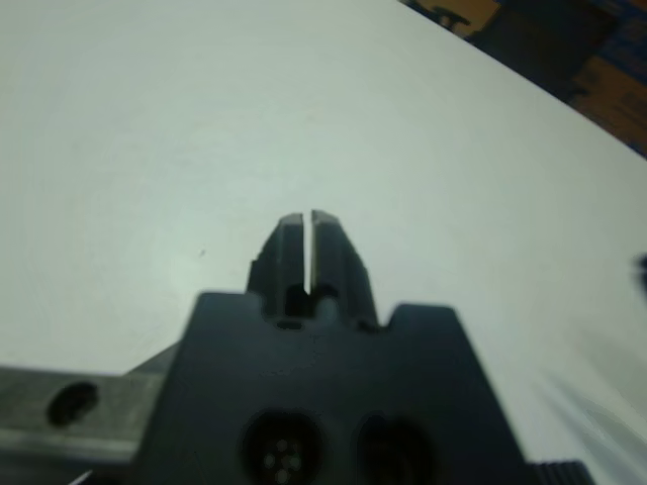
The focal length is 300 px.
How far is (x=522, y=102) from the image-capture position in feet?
0.937

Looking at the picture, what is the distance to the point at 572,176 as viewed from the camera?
23.8 cm

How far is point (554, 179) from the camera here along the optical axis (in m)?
0.226

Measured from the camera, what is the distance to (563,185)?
226 millimetres

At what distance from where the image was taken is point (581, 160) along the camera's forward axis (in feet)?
0.858

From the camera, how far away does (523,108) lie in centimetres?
27.8
